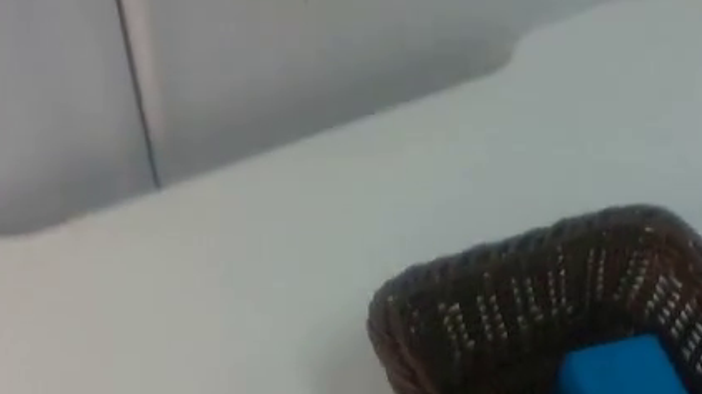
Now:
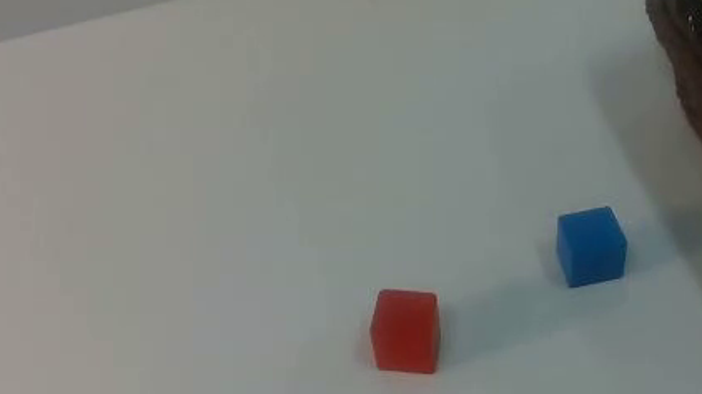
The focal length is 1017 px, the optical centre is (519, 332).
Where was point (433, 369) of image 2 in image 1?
out of view
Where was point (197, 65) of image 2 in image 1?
out of view
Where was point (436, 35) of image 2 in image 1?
[113, 326]
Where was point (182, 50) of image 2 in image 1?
out of view
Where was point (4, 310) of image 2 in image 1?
out of view
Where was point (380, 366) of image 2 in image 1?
out of view
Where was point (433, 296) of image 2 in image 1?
out of view
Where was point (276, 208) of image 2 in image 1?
out of view
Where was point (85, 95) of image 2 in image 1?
out of view
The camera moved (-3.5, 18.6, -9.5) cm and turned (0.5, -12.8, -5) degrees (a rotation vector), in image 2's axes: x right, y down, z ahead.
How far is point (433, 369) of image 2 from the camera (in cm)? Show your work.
Match in image 1: out of view, so can't triangulate
Depth: about 49.6 cm
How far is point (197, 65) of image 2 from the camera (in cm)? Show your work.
Match in image 1: out of view, so can't triangulate
Depth: about 66.2 cm
